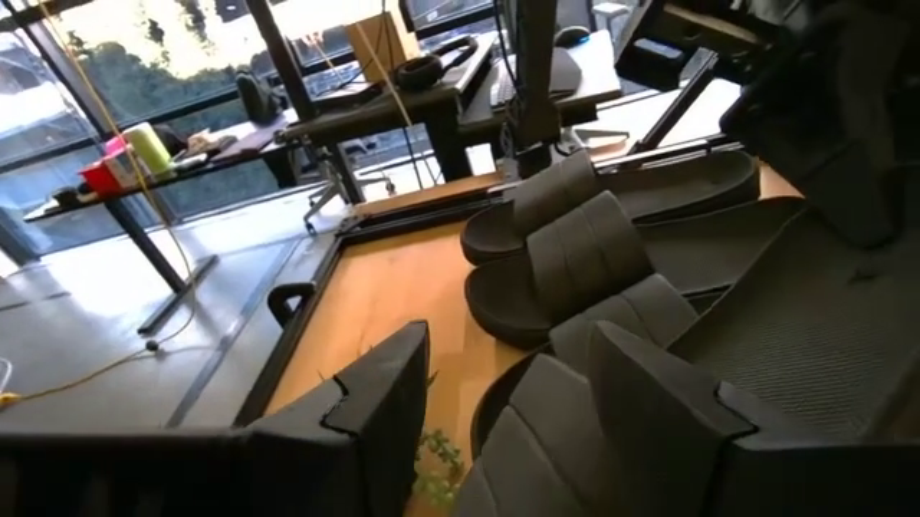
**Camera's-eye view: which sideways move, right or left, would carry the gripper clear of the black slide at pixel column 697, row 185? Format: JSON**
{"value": "left"}

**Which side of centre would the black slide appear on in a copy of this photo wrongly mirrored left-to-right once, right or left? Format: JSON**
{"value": "left"}

